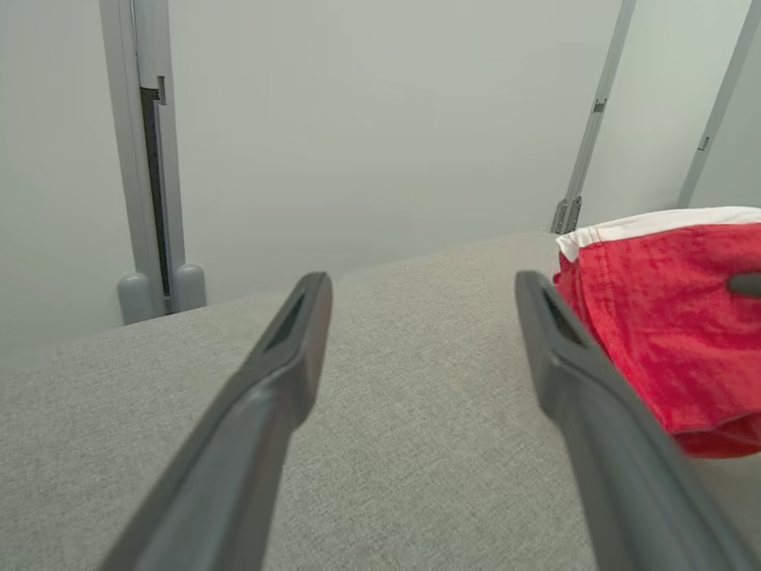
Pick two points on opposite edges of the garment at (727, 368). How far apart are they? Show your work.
Real size ~ 15.3 cm
Edge pixels: (716, 207), (734, 457)
Apparent size = sqrt((734 - 716)**2 + (457 - 207)**2) = 251 px
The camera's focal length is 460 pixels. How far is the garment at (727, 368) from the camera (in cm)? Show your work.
Depth = focal length * real size / apparent size = 460 * 15.3 / 251 = 28.0 cm
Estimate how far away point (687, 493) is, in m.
0.058
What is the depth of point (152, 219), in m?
0.623
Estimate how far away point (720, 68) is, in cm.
115.0
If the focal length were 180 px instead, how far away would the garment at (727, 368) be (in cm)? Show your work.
Depth = focal length * real size / apparent size = 180 * 15.3 / 251 = 11.0 cm
